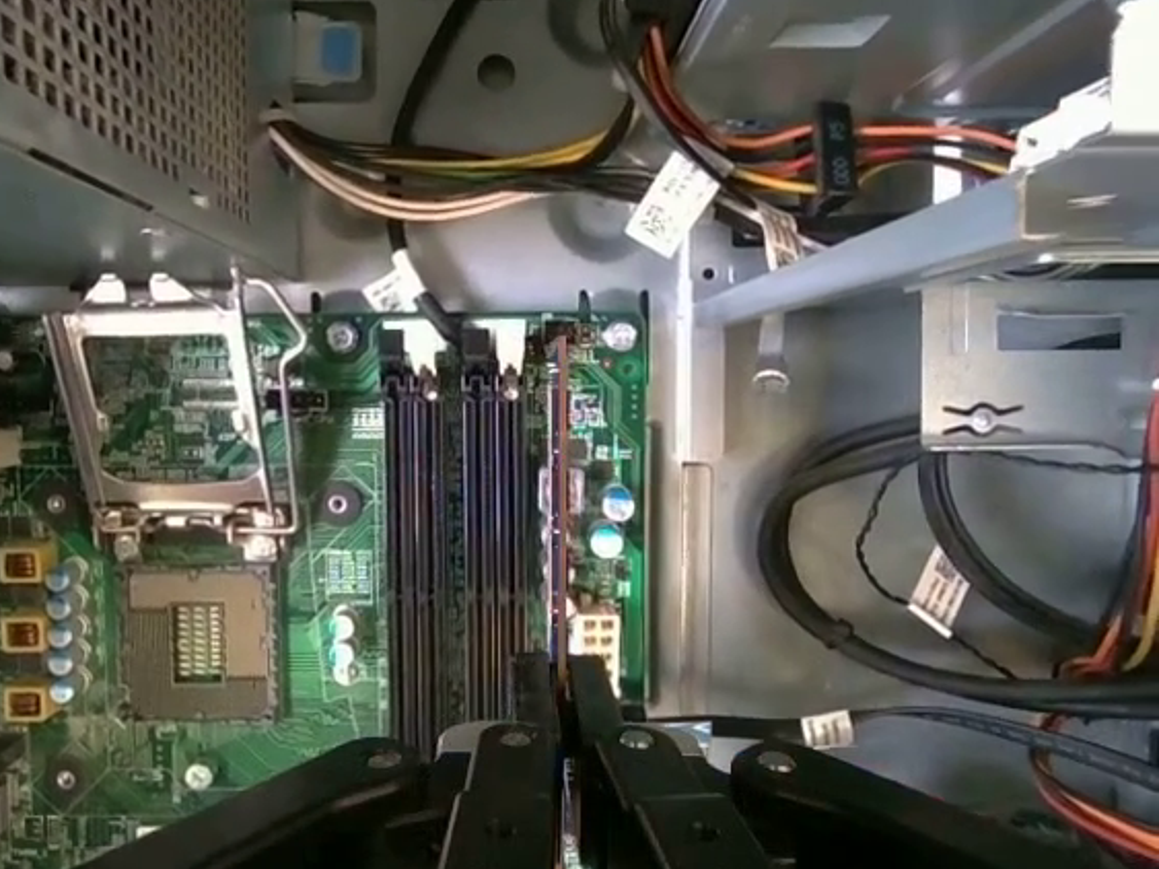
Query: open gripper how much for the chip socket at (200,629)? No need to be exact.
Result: About 4 cm
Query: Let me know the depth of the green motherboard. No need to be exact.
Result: About 21 cm
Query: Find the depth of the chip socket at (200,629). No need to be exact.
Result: About 21 cm
